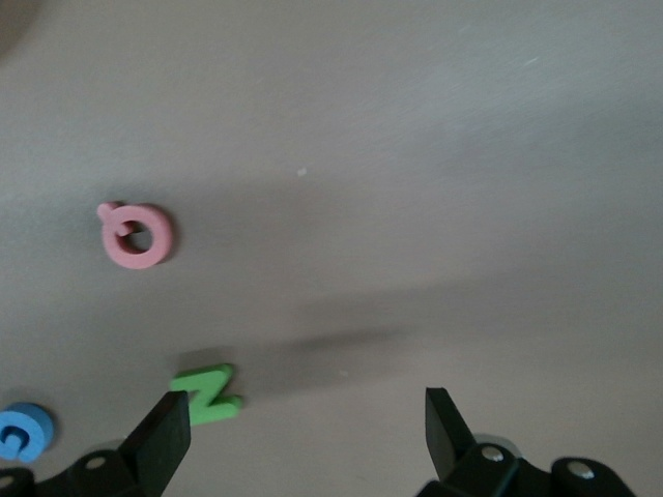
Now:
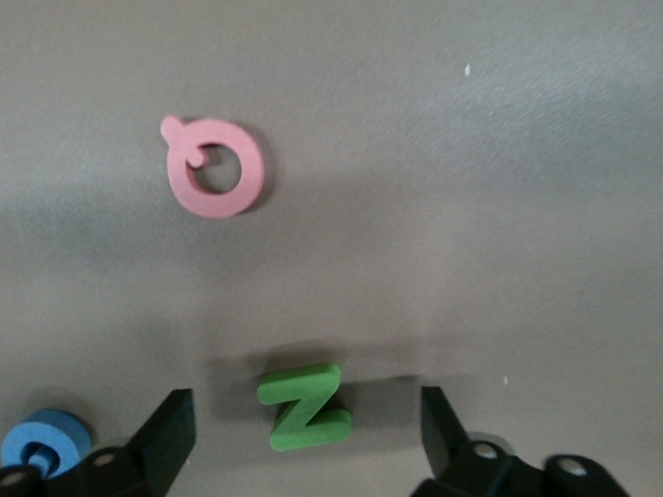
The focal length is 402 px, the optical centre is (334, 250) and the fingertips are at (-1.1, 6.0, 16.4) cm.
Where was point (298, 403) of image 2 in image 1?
[200, 392]
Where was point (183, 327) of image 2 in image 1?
[119, 341]
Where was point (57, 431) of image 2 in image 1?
[27, 417]
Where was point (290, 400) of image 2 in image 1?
[194, 389]
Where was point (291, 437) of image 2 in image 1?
[197, 415]
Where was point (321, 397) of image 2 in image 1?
[217, 387]
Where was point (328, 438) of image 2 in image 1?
[222, 415]
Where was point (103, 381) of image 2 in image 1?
[61, 380]
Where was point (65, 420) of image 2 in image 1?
[33, 409]
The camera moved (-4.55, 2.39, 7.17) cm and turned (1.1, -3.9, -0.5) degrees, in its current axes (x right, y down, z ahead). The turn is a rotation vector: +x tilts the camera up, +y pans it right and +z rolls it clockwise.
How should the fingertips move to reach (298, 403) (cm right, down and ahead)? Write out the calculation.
In image 1: (200, 392)
Lens distortion: small
With the camera's turn undone = (200, 392) rotated by (-1.1, 3.9, 0.5) degrees = (228, 397)
Parallax in x = 228 − 298 = -70 px
Pixels from centre = 228 − 334 = -106 px
Depth = (focal length × move right − pixels from centre × move ahead) ÷ parallax = (402 × (-4.55) − (-106) × 7.17) ÷ (-70) = (-1829.1 − (-760.02)) ÷ (-70) = -1069.08 ÷ (-70) = 15.3 cm
Right of the camera = (x − centre x) × depth ÷ focal length = (298 − 334) × 15.3 ÷ 402 = -1.4 cm
Down from the camera = (y − centre y) × depth ÷ focal length = (403 − 250) × 15.3 ÷ 402 = 5.8 cm
Offset = (right, down, depth) − fingertips = (-1.4, 5.8, 15.3) − (-1.1, 6.0, 16.4) = (-0.3, -0.2, -1.1) cm
Between the fingers? yes
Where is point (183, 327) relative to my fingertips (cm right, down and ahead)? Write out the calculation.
In image 1: (119, 341)
Lens distortion: small
With the camera's turn undone = (119, 341) rotated by (-1.1, 3.9, 0.5) degrees = (151, 344)
Parallax in x = 151 − 183 = -32 px
Pixels from centre = 151 − 334 = -183 px
Depth = (focal length × move right − pixels from centre × move ahead) ÷ parallax = (402 × (-4.55) − (-183) × 7.17) ÷ (-32) = (-1829.1 − (-1312.11)) ÷ (-32) = -516.99 ÷ (-32) = 16.2 cm
Right of the camera = (x − centre x) × depth ÷ focal length = (183 − 334) × 16.2 ÷ 402 = -6.1 cm
Down from the camera = (y − centre y) × depth ÷ focal length = (327 − 250) × 16.2 ÷ 402 = 3.1 cm
Offset = (right, down, depth) − fingertips = (-6.1, 3.1, 16.2) − (-1.1, 6.0, 16.4) = (-5.0, -2.9, -0.2) cm
Between the fingers? no
